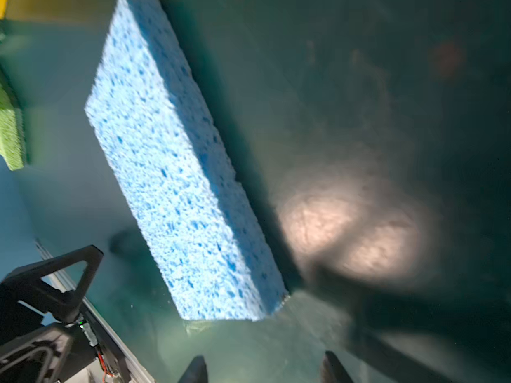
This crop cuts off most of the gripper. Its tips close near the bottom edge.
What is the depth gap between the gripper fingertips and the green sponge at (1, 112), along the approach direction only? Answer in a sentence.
The remaining forward travel before the fingers are even with the green sponge at (1, 112) is 9.7 inches.
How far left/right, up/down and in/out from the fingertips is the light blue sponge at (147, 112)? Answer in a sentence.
The fingertips will meet the light blue sponge at (147, 112) after a gripper-frame move of 1.7 inches left, 2.8 inches up and 2.1 inches forward.
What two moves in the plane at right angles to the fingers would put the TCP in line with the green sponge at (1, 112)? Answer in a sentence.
To line the gripper up with the green sponge at (1, 112), it should move 10.5 inches left and 1.7 inches up.
